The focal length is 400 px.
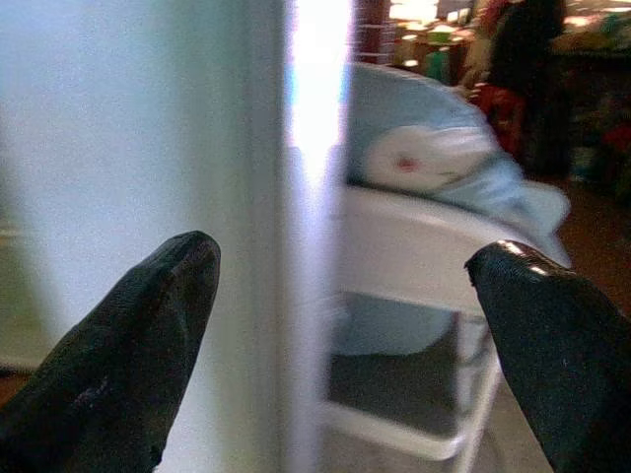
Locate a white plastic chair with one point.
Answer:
(414, 246)

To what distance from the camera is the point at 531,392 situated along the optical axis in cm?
7.7

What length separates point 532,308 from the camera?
7.6cm

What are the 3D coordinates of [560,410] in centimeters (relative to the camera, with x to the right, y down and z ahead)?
(4.4, 3.1, 6.9)

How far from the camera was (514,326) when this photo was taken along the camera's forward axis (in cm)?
8.2

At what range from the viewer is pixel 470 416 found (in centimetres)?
58.5

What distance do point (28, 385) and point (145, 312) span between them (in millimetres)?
18

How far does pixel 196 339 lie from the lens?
0.087 m

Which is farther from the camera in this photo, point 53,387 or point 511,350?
point 511,350

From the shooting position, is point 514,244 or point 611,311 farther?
point 514,244

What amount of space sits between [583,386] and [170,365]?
0.070m

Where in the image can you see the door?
[149,147]

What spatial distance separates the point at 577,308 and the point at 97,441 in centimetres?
7.8

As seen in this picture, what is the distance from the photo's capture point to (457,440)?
0.561 meters

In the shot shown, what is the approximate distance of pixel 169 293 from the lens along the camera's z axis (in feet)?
0.234

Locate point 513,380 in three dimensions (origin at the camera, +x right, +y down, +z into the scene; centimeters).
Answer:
(4.3, 3.2, 8.4)

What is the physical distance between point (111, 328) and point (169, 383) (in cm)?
1.7

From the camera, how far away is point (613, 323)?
0.063 metres
